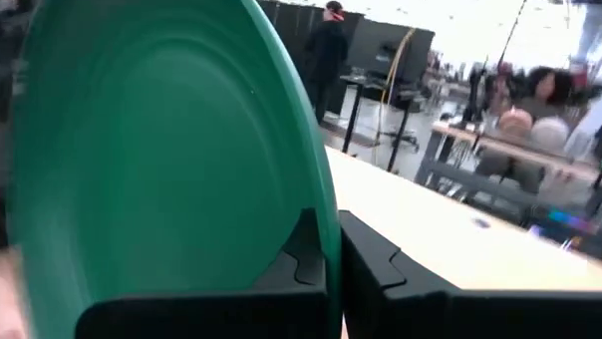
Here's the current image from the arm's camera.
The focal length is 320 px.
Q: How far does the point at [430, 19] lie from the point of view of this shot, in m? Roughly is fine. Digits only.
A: 3.7
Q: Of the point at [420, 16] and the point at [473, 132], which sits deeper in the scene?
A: point at [420, 16]
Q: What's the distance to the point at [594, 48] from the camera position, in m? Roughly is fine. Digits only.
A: 2.6
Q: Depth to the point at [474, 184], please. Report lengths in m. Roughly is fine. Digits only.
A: 2.4
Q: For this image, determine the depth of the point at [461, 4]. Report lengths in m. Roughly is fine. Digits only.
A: 3.5
